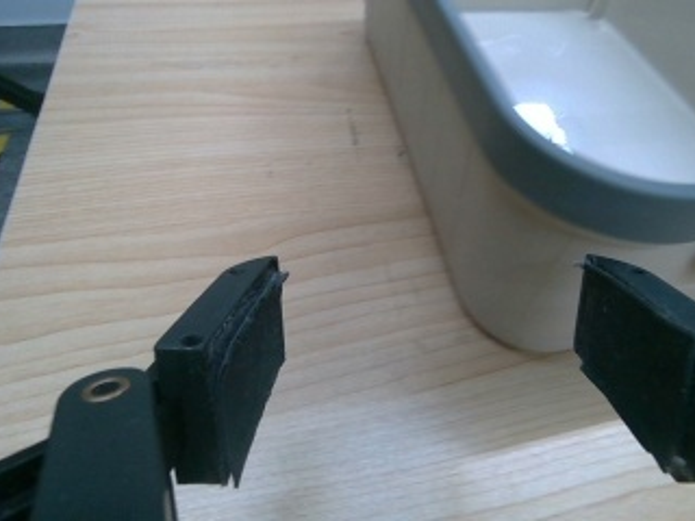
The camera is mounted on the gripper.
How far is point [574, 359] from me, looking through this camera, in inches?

6.4

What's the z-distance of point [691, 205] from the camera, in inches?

3.6

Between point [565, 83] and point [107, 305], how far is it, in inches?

10.3

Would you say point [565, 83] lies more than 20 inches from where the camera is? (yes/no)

no

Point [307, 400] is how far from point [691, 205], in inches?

4.7

